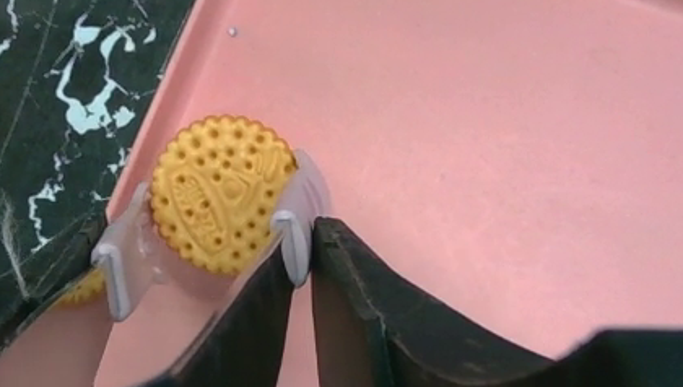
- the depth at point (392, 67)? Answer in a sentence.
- It's about 24.2 cm away.
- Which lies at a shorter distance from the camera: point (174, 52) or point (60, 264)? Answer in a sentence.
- The nearer one is point (60, 264).
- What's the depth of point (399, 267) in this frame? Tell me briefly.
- Looks like 23.9 cm.
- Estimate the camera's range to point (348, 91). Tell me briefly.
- Maybe 24.1 cm.
